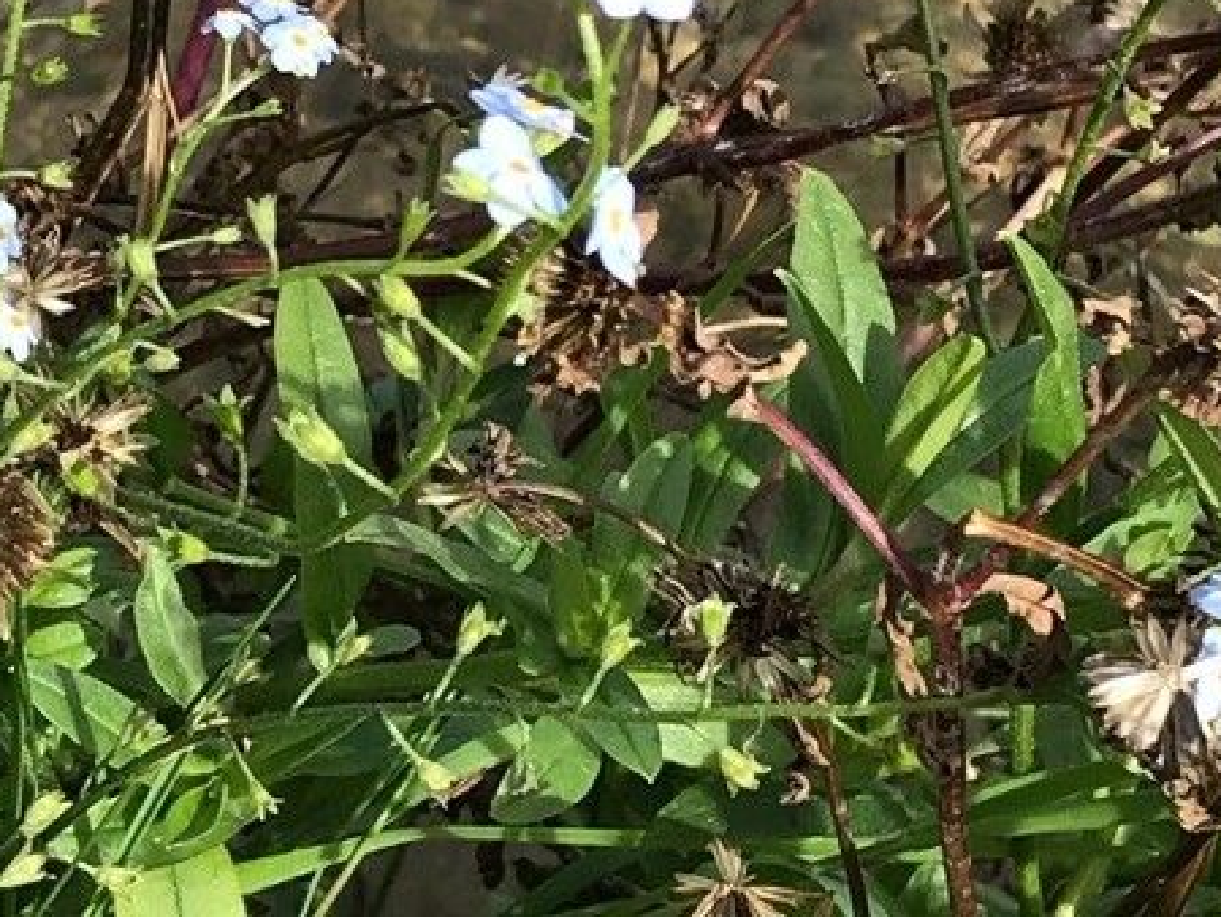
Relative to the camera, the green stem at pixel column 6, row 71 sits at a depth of 32 centimeters.
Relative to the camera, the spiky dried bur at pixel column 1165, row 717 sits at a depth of 26 centimeters.
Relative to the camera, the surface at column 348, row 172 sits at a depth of 45 centimeters.
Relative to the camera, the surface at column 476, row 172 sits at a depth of 25 centimeters.
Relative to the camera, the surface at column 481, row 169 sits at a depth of 25 centimeters.
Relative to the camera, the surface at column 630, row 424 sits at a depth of 33 centimeters.
